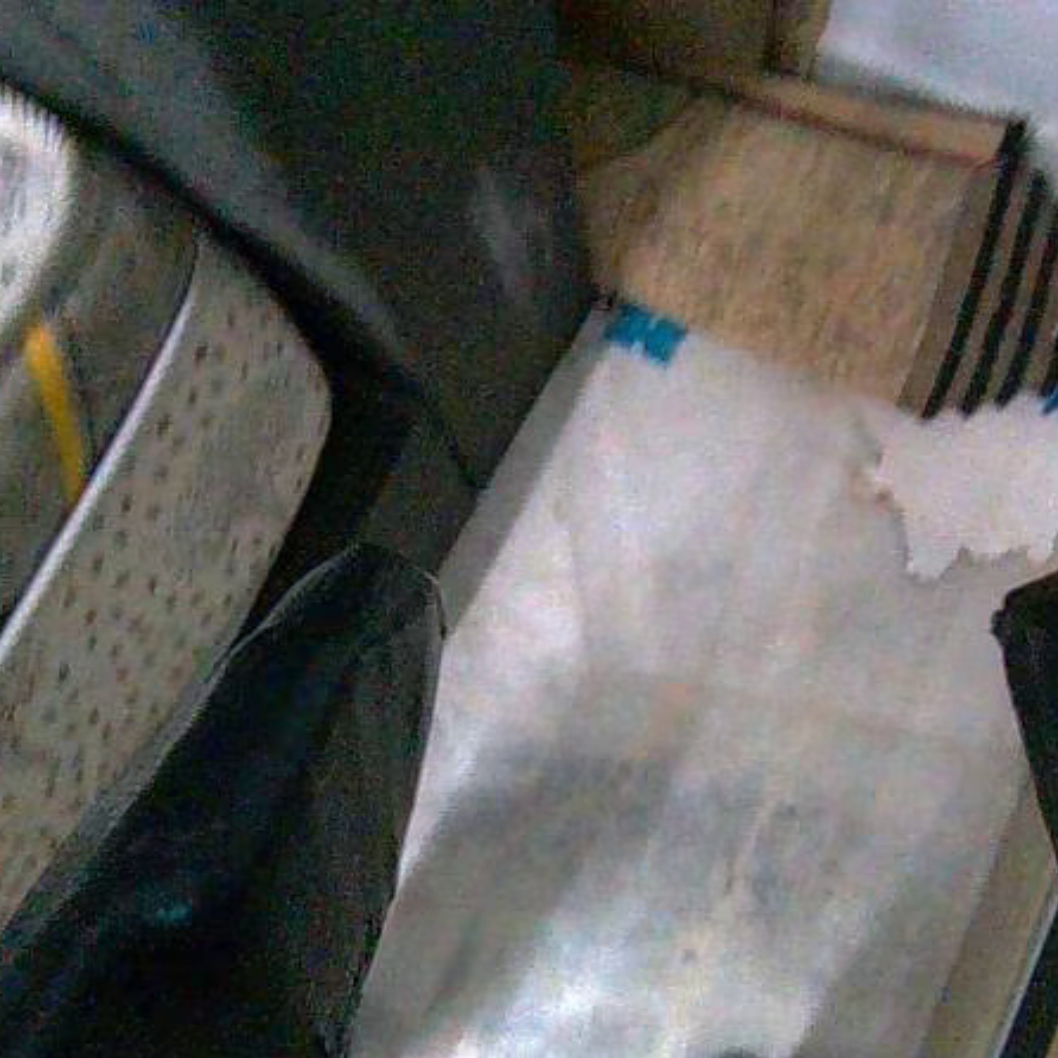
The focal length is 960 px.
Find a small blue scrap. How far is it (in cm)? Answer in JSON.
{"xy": [641, 328], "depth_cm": 78.2}
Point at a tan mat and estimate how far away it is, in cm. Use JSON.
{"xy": [800, 236], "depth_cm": 72.3}
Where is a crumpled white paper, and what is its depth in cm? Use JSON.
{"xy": [1006, 461], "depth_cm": 74.7}
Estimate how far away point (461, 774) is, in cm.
70.8
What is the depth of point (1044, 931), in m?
0.600
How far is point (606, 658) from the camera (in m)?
0.727
